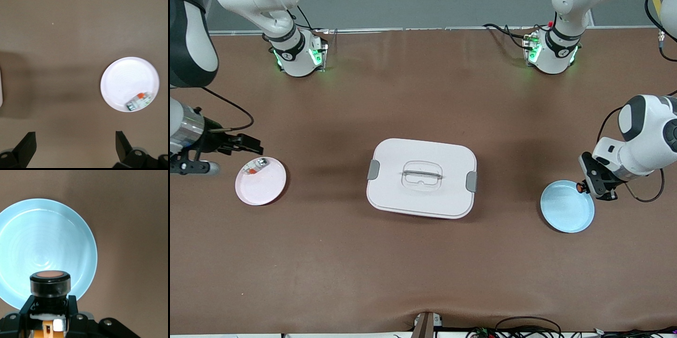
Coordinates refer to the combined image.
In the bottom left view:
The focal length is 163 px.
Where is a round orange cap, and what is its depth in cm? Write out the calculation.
Location: (50, 274)
Edge pixels: (36, 274), (63, 274)
Size in pixels = 63 − 36 = 27 px
True size ≈ 2.4 cm
Distance from the camera = focal length × true size ÷ size in pixels = 163 × 2.4 ÷ 27 = 14.5 cm
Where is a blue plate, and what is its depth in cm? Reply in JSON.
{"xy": [11, 247], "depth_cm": 27.0}
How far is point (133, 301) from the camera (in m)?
0.28
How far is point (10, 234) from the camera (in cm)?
26.7
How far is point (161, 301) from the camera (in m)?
0.28
